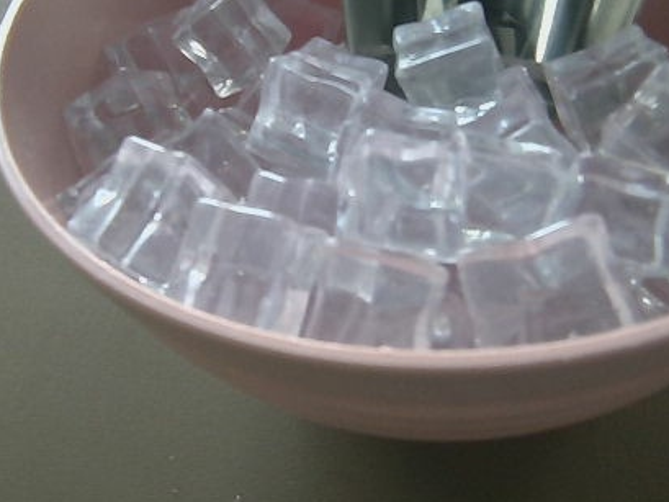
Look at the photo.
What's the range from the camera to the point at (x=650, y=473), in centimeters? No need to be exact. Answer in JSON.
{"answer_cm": 21}
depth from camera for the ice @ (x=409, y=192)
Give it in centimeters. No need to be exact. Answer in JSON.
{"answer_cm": 19}
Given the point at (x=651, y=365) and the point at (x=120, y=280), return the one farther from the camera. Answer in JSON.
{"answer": "point at (x=120, y=280)"}
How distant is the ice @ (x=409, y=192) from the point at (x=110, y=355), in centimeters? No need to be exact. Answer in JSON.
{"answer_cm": 13}
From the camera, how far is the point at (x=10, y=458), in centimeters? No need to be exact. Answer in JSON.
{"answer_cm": 25}
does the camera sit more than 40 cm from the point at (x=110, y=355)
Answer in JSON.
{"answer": false}
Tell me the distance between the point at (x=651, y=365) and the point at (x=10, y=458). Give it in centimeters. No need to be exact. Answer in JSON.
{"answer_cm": 21}
